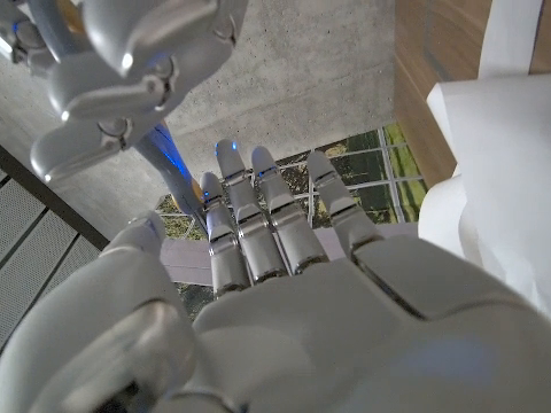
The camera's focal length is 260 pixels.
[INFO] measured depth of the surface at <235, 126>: 898 mm.
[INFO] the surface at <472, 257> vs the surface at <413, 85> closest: The surface at <472, 257>.
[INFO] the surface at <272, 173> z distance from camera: 134 mm.
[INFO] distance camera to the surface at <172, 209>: 925 mm.
